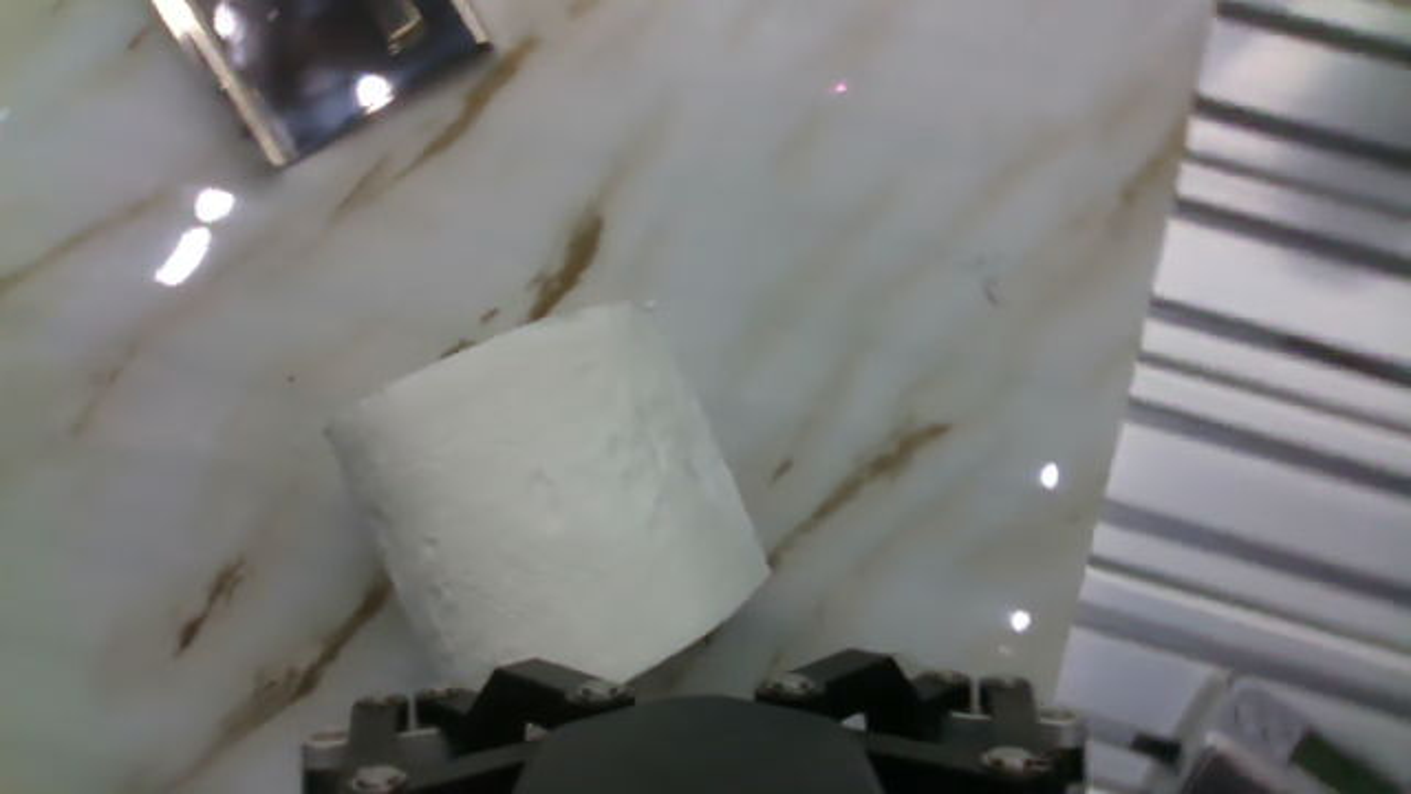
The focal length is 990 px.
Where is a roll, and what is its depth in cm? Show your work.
Position in the image: (536, 475)
Edge pixels: (478, 347), (629, 675)
Size in pixels = sqrt((629 - 478)**2 + (675 - 347)**2) = 361 px
Actual size ~ 10.4 cm
Distance = focal length * actual size / size in pixels = 990 * 10.4 / 361 = 28.5 cm
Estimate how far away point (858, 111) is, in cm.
38.7
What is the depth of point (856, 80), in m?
0.39
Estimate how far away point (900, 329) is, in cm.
38.4
